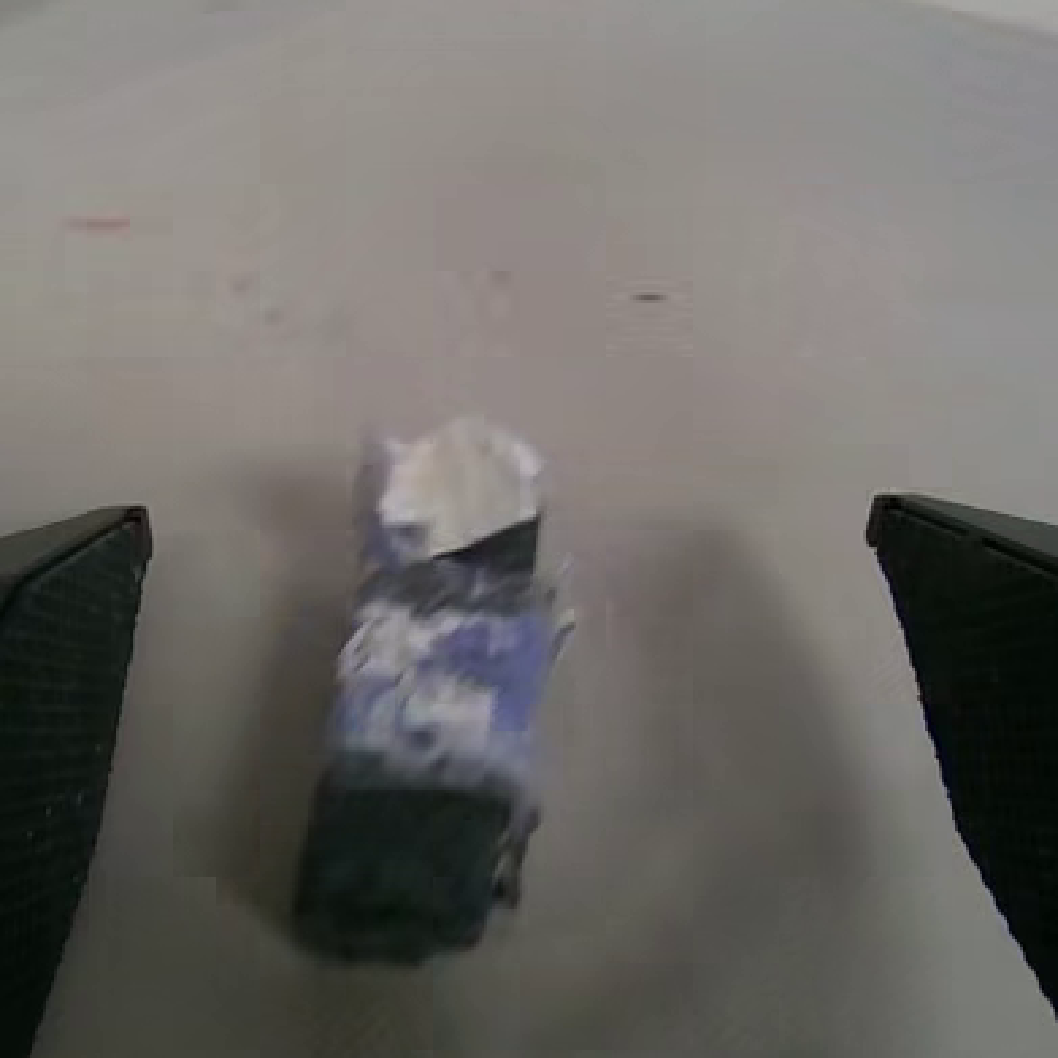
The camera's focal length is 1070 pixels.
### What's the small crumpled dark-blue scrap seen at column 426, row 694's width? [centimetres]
Around 1.6 centimetres across.

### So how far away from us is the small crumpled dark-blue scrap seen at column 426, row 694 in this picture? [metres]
Approximately 0.085 metres.

